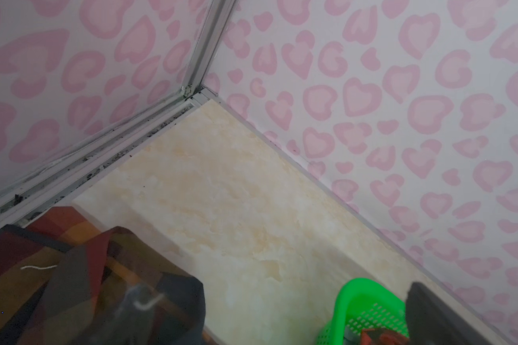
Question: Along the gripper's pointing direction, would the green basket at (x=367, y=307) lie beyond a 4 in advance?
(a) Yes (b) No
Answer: a

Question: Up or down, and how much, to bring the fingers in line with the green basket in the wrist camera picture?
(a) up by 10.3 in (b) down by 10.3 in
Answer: b

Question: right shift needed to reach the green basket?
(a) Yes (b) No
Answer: a

